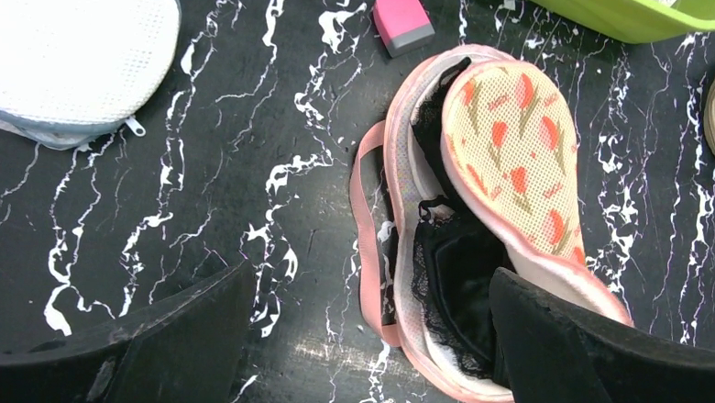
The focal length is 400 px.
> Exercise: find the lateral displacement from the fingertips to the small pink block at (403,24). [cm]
2.5 cm to the right.
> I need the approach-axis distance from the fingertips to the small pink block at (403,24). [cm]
Around 28.2 cm.
